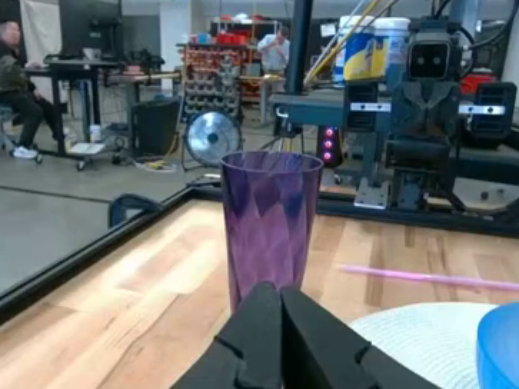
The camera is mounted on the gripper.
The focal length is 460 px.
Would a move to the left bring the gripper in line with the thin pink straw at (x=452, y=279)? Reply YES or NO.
NO.
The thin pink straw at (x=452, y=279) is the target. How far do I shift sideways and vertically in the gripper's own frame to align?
Right: 17.3 cm; down: 12.7 cm.
